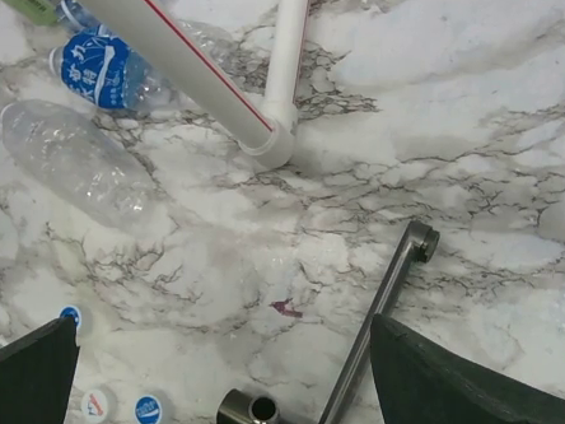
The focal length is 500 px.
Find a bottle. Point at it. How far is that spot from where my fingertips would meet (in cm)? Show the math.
Where the fingertips would meet: at (220, 330), depth: about 14.9 cm
Bottle: at (51, 140), depth: about 52.5 cm
Forward = object depth - fingertip depth = 52.5 - 14.9 = 37.6 cm
Right of the fingertips: about -19.4 cm
Down from the fingertips: about -15.0 cm
Total distance = sqrt(forward^2 + right^2 + down^2) = sqrt(37.6^2 + (-19.4)^2 + (-15.0)^2) = 44.9 cm
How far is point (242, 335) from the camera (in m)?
0.41
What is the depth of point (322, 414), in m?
0.35
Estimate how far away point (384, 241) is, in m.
0.37
